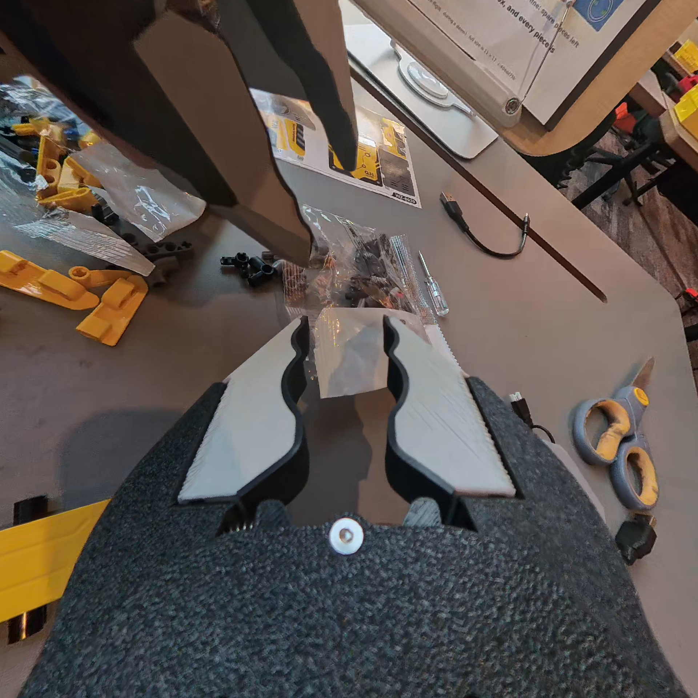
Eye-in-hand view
The spot at 549,654 is how far from the camera? In centimetres, please. Round it. Format: JSON
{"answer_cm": 4}
Can you tell how far the spot at 339,353 is from the camera? In centimetres, please. Round it. Format: JSON
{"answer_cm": 15}
How far is the spot at 549,654 from the spot at 167,388? In centimetres, please. Round it. Format: JSON
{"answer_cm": 15}
I want to know how far the spot at 687,381 is from the camera. In centimetres, please. Round it. Format: JSON
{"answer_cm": 36}
What depth would a depth sensor at the camera report for the spot at 414,78? In centimetres, please. Round it. Format: JSON
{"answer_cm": 37}
What is the distance between the camera and the spot at 256,75? In centimetres, please. Round it. Format: JSON
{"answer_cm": 13}
For the log: distance between the spot at 256,75 and the spot at 687,381? In centimetres, please. Round it. Format: JSON
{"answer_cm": 53}
